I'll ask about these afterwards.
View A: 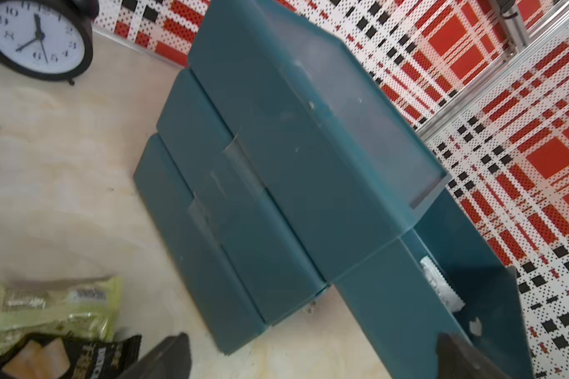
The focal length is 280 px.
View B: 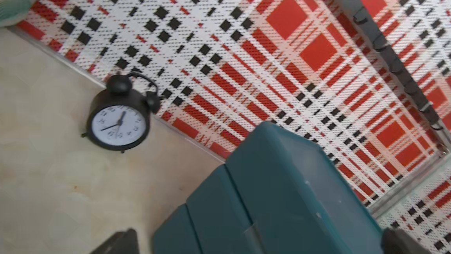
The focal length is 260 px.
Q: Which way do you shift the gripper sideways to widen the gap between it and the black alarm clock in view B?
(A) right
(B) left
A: A
